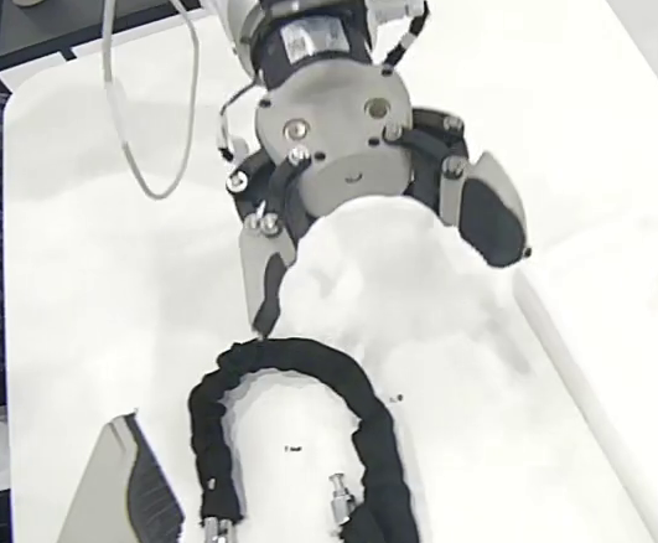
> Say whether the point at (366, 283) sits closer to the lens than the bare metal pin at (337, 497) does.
no
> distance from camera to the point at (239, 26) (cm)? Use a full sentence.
The estimated depth of the point at (239, 26) from the camera is 33.7 centimeters.
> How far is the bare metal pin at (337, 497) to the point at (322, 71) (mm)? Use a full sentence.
The 3D distance between the bare metal pin at (337, 497) and the point at (322, 71) comes to 254 millimeters.
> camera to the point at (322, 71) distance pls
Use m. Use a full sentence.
The point at (322, 71) is at a depth of 0.306 meters.
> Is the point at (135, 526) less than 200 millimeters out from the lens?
yes
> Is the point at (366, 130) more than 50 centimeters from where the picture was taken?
no
